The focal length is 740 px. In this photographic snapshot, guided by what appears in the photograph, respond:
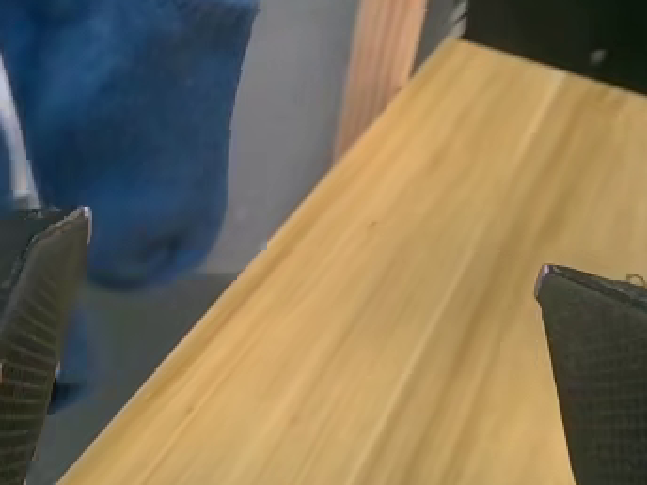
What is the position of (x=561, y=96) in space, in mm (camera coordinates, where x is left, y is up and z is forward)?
(-186, 115, 591)

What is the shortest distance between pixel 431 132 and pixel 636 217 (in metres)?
0.15

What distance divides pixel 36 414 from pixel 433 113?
1.678 feet

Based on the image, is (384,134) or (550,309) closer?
(550,309)

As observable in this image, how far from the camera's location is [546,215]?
1.588 ft

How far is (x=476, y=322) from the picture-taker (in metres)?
0.41

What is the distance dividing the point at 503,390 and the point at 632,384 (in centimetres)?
29.5

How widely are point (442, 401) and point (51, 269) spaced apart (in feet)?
0.99

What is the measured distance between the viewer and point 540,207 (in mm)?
490

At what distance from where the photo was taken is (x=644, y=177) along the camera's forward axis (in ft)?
1.72

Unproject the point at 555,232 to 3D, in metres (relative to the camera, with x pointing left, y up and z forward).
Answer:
(-0.144, 0.007, 0.472)

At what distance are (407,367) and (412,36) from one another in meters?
0.27

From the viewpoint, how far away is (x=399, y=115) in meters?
0.56

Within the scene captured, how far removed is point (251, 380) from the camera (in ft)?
1.21

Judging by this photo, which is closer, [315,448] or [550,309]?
[550,309]

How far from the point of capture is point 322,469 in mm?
332

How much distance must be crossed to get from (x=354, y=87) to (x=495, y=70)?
0.407 ft

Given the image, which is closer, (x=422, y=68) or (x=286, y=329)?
(x=286, y=329)

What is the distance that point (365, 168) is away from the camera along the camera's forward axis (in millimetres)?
510

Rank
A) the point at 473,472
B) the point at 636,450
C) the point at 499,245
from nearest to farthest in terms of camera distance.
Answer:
1. the point at 636,450
2. the point at 473,472
3. the point at 499,245

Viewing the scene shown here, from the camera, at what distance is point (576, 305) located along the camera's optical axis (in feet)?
0.33

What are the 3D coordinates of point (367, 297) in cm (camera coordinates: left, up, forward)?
(-2.4, -3.1, 41.5)

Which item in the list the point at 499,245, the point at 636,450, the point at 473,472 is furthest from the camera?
the point at 499,245
